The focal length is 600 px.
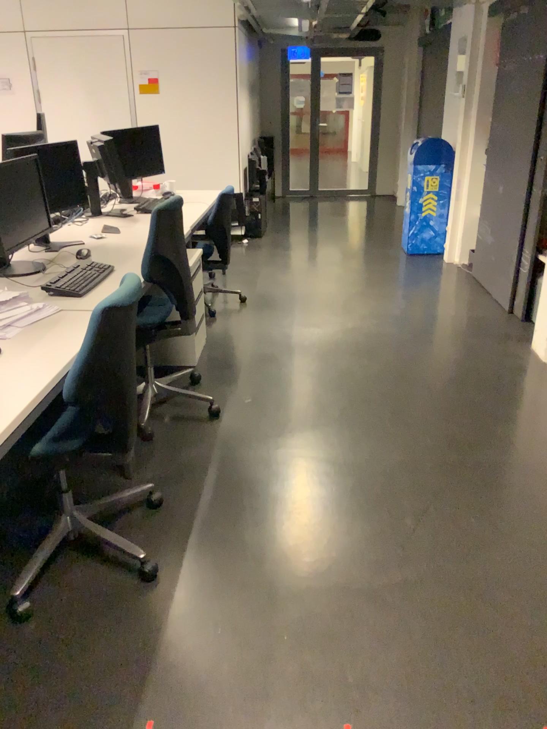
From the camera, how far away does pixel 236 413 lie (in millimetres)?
3053

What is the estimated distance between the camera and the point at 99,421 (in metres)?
1.89

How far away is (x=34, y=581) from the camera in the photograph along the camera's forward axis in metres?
1.96

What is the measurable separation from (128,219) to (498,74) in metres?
2.85

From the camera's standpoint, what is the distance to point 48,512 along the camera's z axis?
7.34 ft

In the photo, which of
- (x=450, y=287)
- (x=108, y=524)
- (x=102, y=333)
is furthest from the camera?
(x=450, y=287)

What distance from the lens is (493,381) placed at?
132 inches

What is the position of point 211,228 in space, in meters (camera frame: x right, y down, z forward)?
(-0.46, -0.96, 4.50)

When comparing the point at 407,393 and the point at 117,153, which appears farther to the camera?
the point at 117,153

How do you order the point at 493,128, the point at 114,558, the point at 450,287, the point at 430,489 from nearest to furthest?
the point at 114,558, the point at 430,489, the point at 493,128, the point at 450,287

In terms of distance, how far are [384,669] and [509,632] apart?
0.41 metres

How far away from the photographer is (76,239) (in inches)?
132

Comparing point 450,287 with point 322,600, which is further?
point 450,287

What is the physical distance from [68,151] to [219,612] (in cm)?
251

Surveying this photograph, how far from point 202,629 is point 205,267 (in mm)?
3061

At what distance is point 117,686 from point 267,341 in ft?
8.23

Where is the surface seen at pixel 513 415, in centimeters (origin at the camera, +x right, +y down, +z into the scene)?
(119, 29, 299)

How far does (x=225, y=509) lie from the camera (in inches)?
92.3

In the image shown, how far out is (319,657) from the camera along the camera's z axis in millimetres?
1702

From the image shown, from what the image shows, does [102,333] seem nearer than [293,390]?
Yes

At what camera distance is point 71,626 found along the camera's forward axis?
5.96 ft

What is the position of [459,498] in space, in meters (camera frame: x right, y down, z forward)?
(0.73, 0.56, 2.37)

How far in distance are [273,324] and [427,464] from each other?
1.85 m
